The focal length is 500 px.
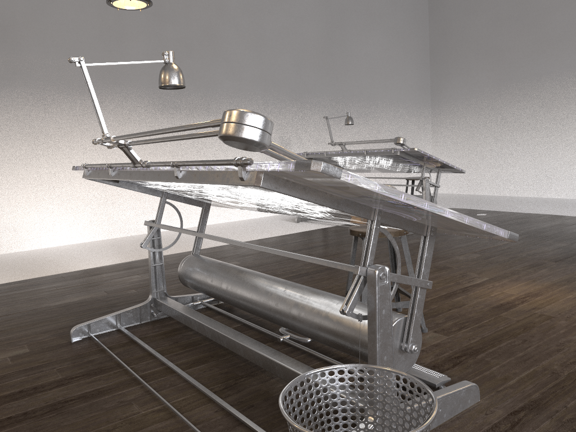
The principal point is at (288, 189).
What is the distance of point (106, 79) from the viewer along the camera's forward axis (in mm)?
5904

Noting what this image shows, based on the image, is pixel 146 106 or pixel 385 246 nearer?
pixel 385 246

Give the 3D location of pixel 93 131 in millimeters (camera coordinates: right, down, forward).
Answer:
(-2276, -687, 5835)

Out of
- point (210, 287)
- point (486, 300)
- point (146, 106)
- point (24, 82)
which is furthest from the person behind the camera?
point (146, 106)

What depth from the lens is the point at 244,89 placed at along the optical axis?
7070mm

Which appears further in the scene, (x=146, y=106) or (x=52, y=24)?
(x=146, y=106)

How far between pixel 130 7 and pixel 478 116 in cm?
693

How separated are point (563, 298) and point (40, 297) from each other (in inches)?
134

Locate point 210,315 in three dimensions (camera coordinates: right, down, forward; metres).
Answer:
(-0.45, 0.74, 2.91)

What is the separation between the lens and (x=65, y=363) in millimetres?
2320

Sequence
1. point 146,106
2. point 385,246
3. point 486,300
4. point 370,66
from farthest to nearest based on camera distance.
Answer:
point 370,66, point 146,106, point 385,246, point 486,300

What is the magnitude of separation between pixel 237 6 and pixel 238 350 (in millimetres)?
5839

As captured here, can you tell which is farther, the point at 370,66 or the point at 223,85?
the point at 370,66

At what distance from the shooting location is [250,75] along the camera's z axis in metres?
7.12

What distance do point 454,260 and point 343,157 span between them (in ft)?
8.04

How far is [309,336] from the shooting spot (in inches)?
77.6

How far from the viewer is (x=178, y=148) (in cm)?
649

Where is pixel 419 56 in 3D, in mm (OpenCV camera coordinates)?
(2488, -2517, 9395)

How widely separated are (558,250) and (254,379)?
3.24 meters

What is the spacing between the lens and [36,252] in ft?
17.3

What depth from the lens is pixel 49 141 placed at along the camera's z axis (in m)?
5.55

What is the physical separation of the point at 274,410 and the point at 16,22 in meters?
5.21

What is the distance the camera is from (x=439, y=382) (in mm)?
1793
